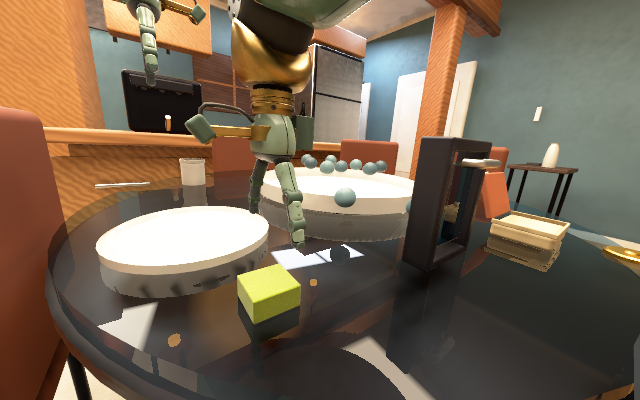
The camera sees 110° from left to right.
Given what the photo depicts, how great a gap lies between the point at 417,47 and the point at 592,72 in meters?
2.398

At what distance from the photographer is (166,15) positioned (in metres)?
2.813

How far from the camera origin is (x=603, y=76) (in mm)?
2480

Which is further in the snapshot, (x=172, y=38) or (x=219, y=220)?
(x=172, y=38)

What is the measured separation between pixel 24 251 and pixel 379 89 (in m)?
5.348

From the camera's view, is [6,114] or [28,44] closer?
[6,114]

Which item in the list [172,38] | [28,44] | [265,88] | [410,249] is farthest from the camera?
[172,38]

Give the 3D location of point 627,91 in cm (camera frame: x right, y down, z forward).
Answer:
(319.5, -112.7, 236.8)

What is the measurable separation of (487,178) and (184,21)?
3.923 m

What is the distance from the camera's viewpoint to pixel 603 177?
2.550 meters

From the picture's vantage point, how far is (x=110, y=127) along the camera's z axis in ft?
11.514

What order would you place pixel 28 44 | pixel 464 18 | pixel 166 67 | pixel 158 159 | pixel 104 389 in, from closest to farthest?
pixel 104 389 → pixel 158 159 → pixel 28 44 → pixel 464 18 → pixel 166 67

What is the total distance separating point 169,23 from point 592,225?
5639 millimetres

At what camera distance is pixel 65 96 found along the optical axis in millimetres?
1740

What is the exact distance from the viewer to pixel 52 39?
1.641 metres

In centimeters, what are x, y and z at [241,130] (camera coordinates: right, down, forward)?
(-6.3, -5.6, 18.4)

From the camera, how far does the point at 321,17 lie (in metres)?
0.139

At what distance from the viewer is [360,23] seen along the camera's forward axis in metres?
4.352

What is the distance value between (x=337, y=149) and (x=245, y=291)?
6.301 feet

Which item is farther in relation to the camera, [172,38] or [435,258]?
[172,38]

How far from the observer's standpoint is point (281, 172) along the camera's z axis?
0.185m

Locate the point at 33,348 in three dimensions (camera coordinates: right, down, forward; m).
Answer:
(-0.459, 0.238, 0.365)

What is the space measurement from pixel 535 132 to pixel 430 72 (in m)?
1.665
